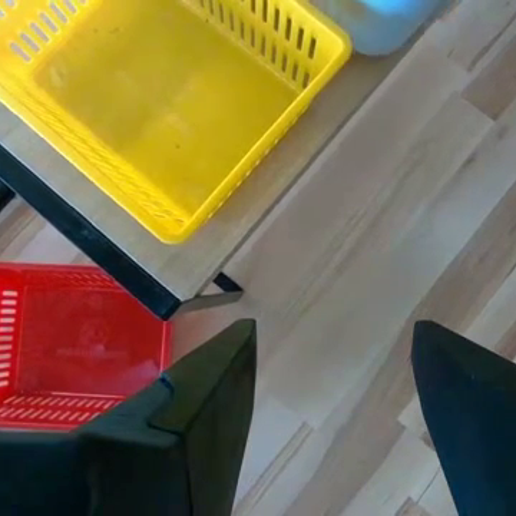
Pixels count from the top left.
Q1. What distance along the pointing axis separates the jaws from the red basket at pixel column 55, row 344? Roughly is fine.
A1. 24 cm.

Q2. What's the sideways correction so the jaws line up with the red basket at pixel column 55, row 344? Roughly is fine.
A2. Left 21 cm.

